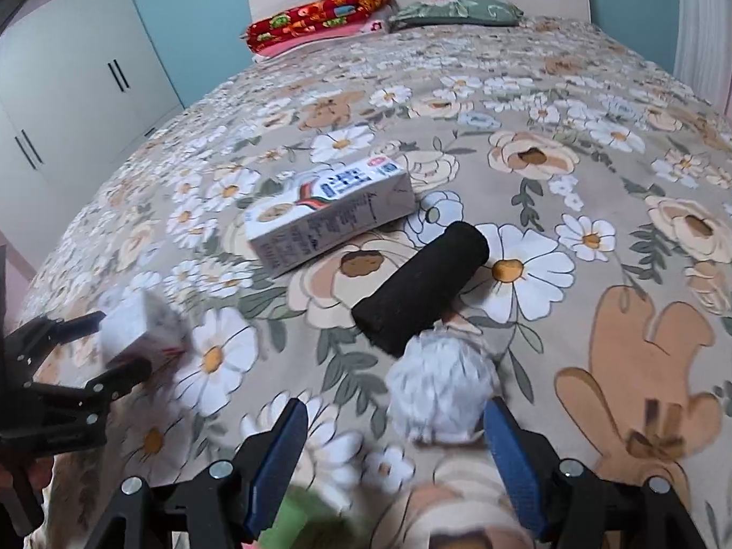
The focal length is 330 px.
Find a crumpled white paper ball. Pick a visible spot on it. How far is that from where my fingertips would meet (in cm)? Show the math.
Where the fingertips would meet: pixel (397, 414), depth ≈ 12.9 cm
Crumpled white paper ball: pixel (441, 391), depth ≈ 11.8 cm
Forward = object depth - fingertip depth = 11.8 - 12.9 = -1.1 cm
Right of the fingertips ≈ 1.6 cm
Down from the fingertips ≈ -1.2 cm
Straight-line distance = √(forward² + right² + down²) = √((-1.1)² + 1.6² + (-1.2)²) = 2.3 cm
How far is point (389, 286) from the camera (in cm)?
16.8
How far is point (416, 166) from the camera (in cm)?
26.5
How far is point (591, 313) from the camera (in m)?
0.158
